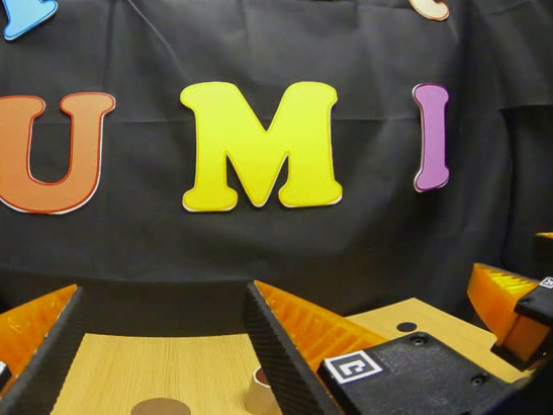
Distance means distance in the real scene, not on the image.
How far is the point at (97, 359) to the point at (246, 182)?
Straight line: 47.6 centimeters.
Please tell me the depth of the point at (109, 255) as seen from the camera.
Maybe 52.8 centimeters.
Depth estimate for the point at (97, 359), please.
That's 47.7 centimeters.
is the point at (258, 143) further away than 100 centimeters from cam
No
